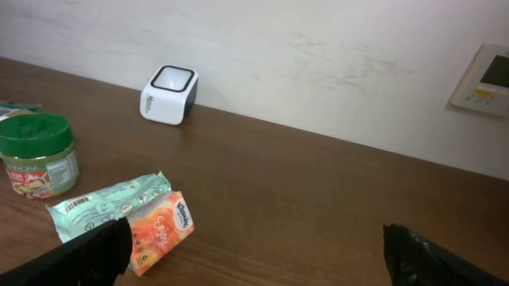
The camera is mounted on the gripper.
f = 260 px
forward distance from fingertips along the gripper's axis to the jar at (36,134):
0.182 metres
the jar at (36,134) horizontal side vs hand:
left
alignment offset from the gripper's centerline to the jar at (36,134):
left 0.235 metres, down 0.036 metres
